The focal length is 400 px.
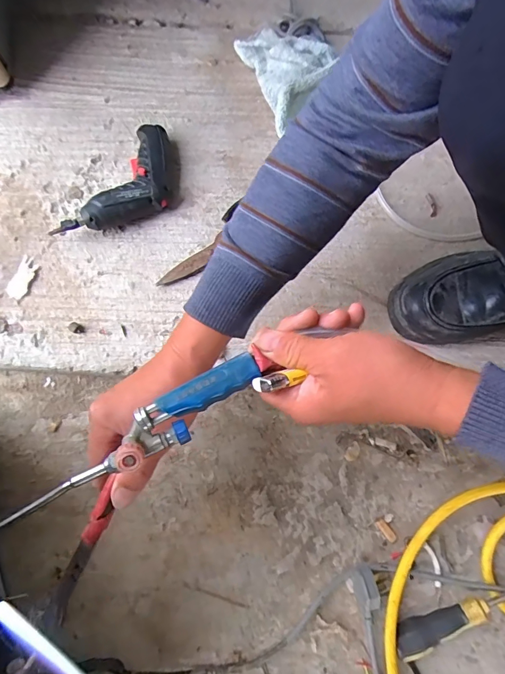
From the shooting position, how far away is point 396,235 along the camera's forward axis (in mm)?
556

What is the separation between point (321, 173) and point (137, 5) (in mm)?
579

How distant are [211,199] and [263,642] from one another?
21.48 inches

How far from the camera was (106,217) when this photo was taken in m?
0.511

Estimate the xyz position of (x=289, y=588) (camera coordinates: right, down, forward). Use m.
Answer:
(0.042, 0.282, 0.450)

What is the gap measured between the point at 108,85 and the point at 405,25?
0.528 metres

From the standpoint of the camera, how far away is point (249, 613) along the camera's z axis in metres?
0.441

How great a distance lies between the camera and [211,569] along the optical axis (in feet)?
1.478

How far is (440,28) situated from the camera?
0.769 ft

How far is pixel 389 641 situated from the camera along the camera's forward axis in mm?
415

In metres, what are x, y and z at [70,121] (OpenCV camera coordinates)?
(-0.270, -0.320, 0.595)

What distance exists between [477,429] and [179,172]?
505mm

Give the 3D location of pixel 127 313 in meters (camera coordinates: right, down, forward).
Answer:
(-0.161, -0.031, 0.518)

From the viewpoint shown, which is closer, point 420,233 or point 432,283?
point 432,283

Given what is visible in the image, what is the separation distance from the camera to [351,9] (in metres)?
0.660

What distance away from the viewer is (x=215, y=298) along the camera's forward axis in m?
0.342

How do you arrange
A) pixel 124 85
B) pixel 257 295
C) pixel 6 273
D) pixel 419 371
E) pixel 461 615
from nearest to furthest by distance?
pixel 419 371
pixel 257 295
pixel 461 615
pixel 6 273
pixel 124 85

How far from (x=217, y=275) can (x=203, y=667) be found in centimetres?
41.4

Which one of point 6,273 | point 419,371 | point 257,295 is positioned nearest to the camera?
point 419,371

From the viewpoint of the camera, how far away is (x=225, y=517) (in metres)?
0.469

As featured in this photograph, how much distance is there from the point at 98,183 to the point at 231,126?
0.704 feet

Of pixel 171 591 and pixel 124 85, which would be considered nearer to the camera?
pixel 171 591

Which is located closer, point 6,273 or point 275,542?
point 275,542
